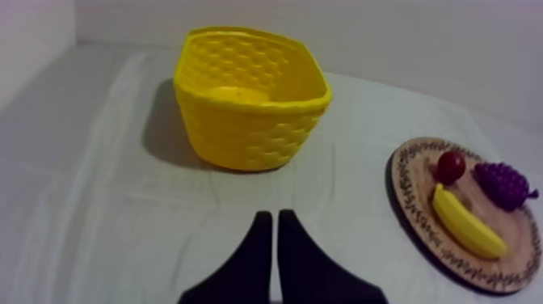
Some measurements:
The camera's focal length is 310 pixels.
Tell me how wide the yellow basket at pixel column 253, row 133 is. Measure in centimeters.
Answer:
17.1 centimeters
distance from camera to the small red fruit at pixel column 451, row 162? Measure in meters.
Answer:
0.446 meters
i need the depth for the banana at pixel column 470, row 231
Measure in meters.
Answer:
0.350 meters
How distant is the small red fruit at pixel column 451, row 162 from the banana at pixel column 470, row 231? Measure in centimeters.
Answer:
13.4 centimeters
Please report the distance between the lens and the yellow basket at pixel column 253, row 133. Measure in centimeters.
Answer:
34.7 centimeters
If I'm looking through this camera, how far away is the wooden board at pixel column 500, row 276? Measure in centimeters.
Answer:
32.4 centimeters
